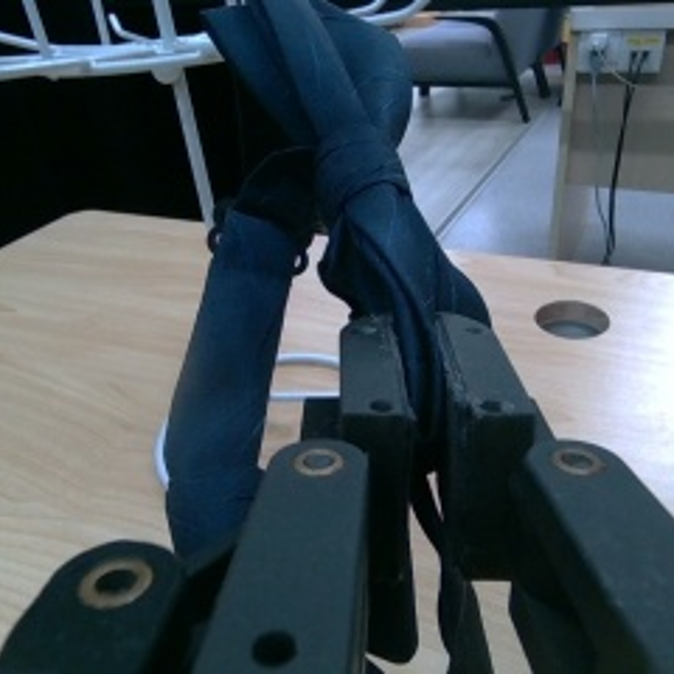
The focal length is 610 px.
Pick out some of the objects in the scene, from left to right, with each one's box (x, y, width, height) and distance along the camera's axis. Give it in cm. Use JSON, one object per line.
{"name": "black plastic part", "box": [194, 441, 174, 233], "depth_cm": 6.6}
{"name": "gray armchair", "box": [396, 8, 168, 113], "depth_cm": 291.7}
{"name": "black plastic part", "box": [438, 315, 107, 264], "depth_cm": 9.5}
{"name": "white power outlet", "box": [576, 31, 90, 42], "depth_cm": 125.4}

